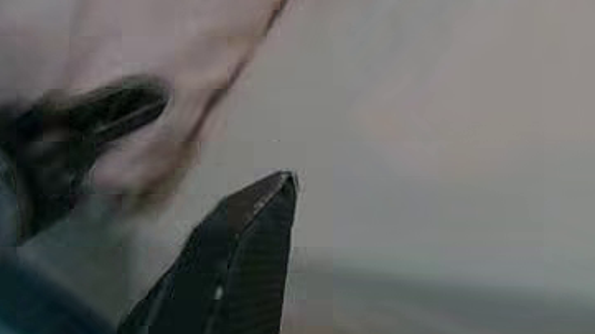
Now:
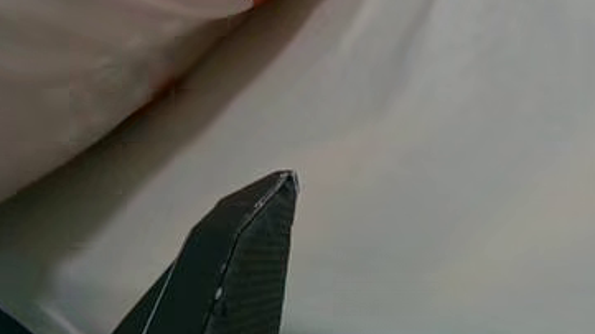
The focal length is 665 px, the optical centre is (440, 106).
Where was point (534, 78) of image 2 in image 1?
[563, 18]
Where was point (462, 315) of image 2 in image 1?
[511, 232]
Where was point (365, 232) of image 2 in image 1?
[405, 165]
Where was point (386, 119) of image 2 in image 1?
[416, 63]
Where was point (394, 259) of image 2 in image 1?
[438, 187]
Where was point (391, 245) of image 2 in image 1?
[433, 175]
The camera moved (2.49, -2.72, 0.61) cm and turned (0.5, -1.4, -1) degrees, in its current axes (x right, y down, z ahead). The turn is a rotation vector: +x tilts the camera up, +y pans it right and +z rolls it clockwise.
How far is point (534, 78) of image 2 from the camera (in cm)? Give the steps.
In image 1: (563, 18)
Lens distortion: small
Corrected for the turn = (563, 18) rotated by (-0.5, 1.4, 1) degrees = (581, 26)
Parallax in y = 26 - 78 = -52 px
Pixels from centre = 26 - 106 = -80 px
Depth = (focal length * move down - pixels from centre * move ahead) / parallax = (665 * (-2.72) - (-80) * 0.61) / (-52) = (-1808.8 - (-48.8)) / (-52) = -1760 / (-52) = 33.8 cm
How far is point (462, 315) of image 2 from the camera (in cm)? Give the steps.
In image 1: (511, 232)
Lens distortion: small
Corrected for the turn = (511, 232) rotated by (-0.5, 1.4, 1) degrees = (525, 240)
Parallax in y = 240 - 315 = -75 px
Pixels from centre = 240 - 106 = 134 px
Depth = (focal length * move down - pixels from centre * move ahead) / parallax = (665 * (-2.72) - 134 * 0.61) / (-75) = (-1808.8 - 81.74) / (-75) = -1890.54 / (-75) = 25.2 cm
